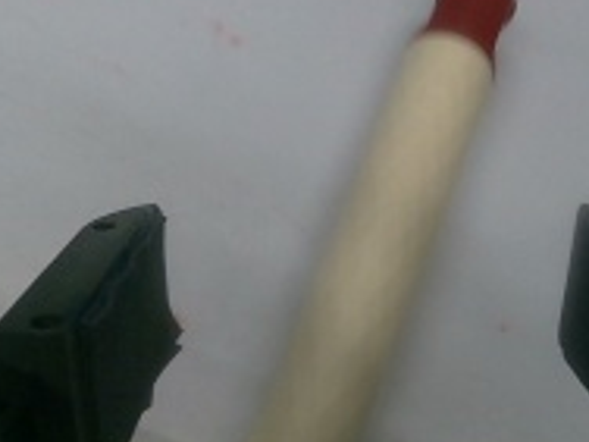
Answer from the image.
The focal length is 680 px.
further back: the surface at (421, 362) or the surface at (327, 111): The surface at (327, 111)
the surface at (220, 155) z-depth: 172 mm
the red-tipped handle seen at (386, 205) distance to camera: 162 mm
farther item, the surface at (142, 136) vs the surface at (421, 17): The surface at (421, 17)
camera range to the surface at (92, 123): 173 mm
